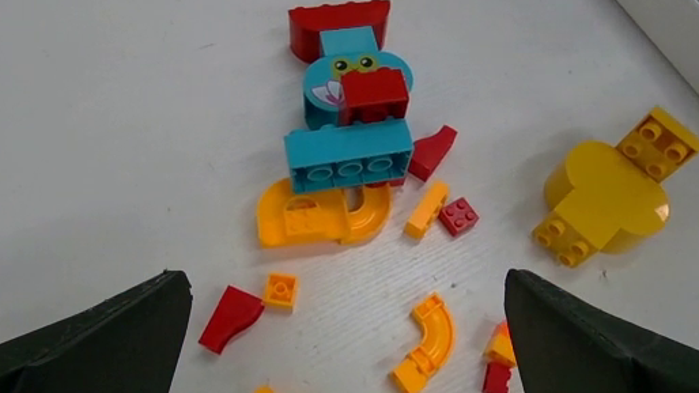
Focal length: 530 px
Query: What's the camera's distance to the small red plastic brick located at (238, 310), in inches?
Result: Roughly 10.4in
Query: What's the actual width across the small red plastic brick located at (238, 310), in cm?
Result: Roughly 1.7cm
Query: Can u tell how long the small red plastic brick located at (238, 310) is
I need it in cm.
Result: Roughly 3.2cm
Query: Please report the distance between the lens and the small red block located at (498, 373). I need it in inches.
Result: Roughly 10.5in
